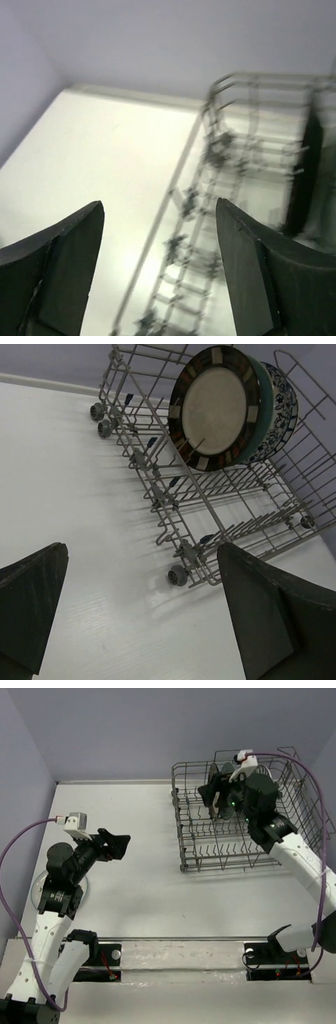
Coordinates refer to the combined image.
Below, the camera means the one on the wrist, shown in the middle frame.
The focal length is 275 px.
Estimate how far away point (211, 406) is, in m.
0.52
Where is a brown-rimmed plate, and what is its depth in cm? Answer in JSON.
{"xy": [213, 407], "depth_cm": 51.9}
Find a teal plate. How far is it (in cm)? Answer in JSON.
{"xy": [267, 424], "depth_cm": 48.2}
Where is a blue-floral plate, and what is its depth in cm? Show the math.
Position in the image: (285, 404)
Edge pixels: (267, 458), (282, 374)
Apparent span = √((282 − 267)² + (458 − 374)²) = 85 px
Real span ≈ 16.8 cm
Depth = focal length × real span ÷ apparent span = 275 × 16.8 ÷ 85 = 54.4 cm
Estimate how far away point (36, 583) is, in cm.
11.1
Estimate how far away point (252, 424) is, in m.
0.46
